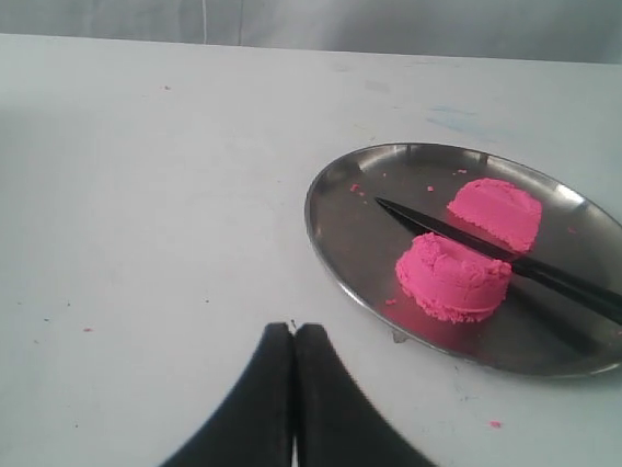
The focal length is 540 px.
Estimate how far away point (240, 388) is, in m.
0.088
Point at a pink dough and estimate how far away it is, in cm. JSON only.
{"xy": [490, 204], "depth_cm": 42.3}
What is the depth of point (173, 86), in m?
0.603
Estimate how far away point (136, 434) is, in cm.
27.1
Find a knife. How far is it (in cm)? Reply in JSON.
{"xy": [621, 309], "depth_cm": 34.6}
